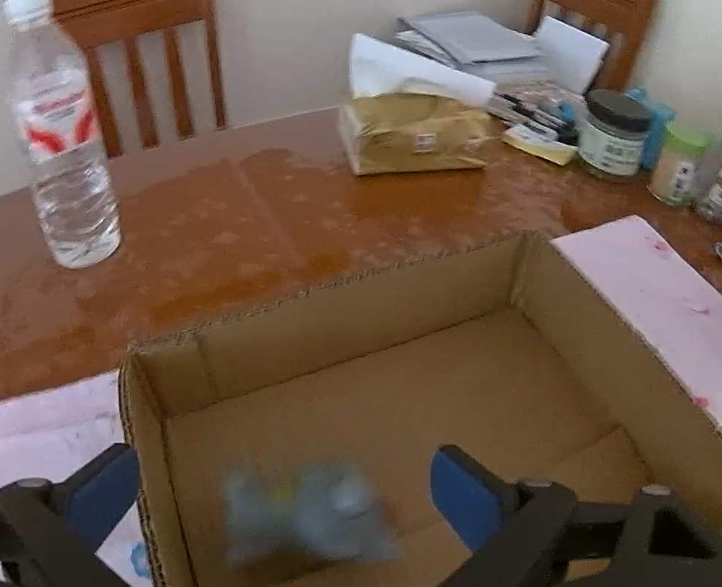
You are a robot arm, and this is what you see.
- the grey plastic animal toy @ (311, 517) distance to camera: 8.2 in.
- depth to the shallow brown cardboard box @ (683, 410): 9.2 in.
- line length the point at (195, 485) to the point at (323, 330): 4.2 in.
